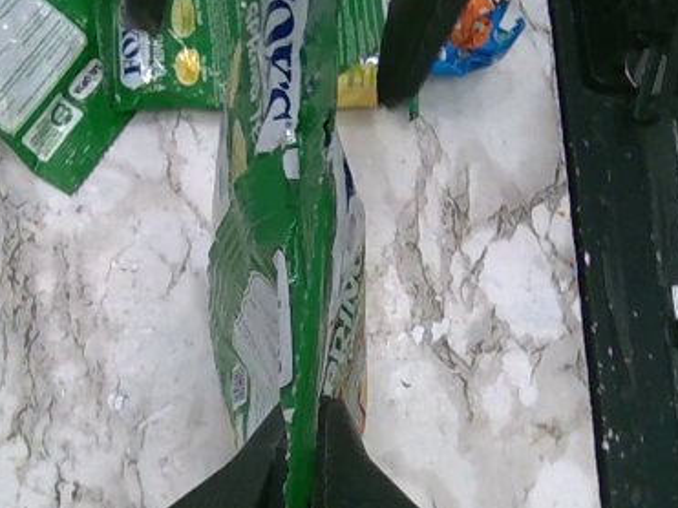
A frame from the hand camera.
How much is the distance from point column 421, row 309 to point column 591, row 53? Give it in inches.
Roughly 7.0 inches
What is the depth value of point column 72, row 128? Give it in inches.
Roughly 12.8 inches
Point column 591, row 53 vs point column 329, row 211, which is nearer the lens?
Point column 329, row 211
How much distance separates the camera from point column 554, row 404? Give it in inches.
Roughly 12.9 inches
